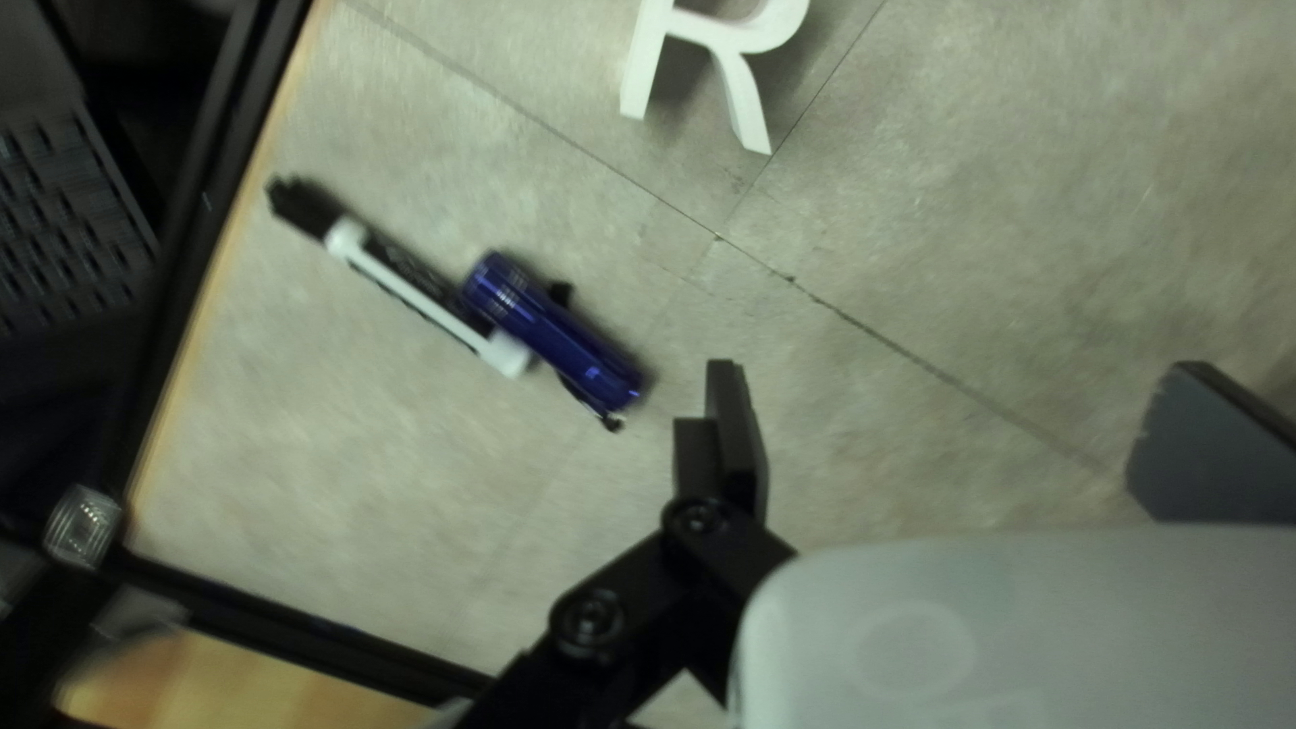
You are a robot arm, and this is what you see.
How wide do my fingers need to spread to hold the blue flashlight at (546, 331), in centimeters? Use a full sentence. To grasp the blue flashlight at (546, 331), the gripper must open about 2 centimeters.
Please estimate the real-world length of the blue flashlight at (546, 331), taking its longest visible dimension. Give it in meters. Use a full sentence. The longest measurement of the blue flashlight at (546, 331) is around 0.09 meters.
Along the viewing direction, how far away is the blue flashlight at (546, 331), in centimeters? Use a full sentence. The range from the camera to the blue flashlight at (546, 331) is 30 centimeters.
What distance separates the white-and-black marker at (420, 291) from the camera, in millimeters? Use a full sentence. Measured from the camera, the white-and-black marker at (420, 291) is 301 millimeters away.
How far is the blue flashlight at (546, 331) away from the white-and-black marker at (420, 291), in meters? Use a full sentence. Taking depth into account, the blue flashlight at (546, 331) and the white-and-black marker at (420, 291) are 0.05 meters apart.
